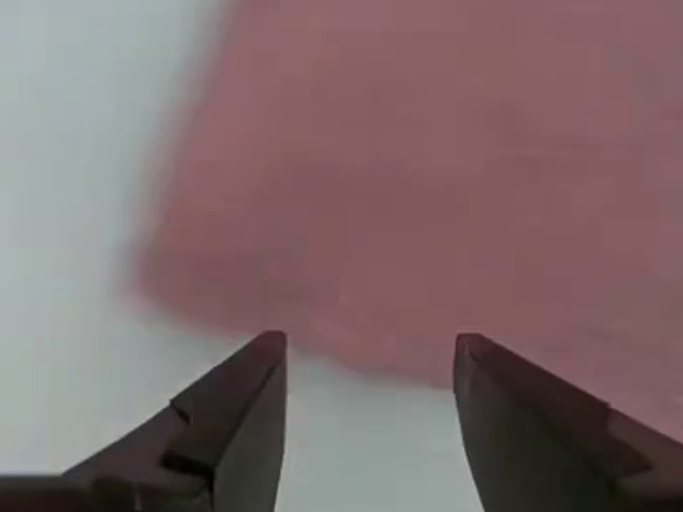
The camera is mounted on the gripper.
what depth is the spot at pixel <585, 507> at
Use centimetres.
About 6.4cm.
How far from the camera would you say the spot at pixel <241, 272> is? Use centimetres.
About 21.0cm.
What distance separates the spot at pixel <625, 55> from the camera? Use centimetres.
About 20.5cm.
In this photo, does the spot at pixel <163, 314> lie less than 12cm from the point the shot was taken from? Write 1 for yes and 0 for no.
0
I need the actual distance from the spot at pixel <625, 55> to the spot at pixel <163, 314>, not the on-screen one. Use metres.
About 0.184m.
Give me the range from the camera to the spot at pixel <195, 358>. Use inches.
About 8.3in.
